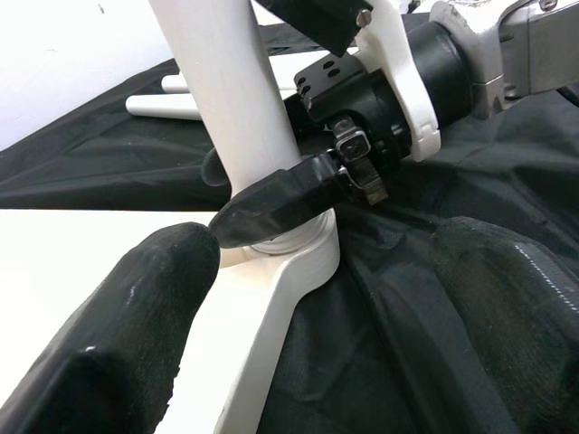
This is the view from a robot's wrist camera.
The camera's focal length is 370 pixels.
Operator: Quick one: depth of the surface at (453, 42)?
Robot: 142 mm
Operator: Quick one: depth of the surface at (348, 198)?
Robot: 148 mm
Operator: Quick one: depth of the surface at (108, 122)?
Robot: 477 mm
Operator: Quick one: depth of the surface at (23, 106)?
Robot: 500 mm
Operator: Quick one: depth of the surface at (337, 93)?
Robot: 145 mm
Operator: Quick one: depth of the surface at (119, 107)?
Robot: 495 mm
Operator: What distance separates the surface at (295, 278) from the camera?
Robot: 186 mm
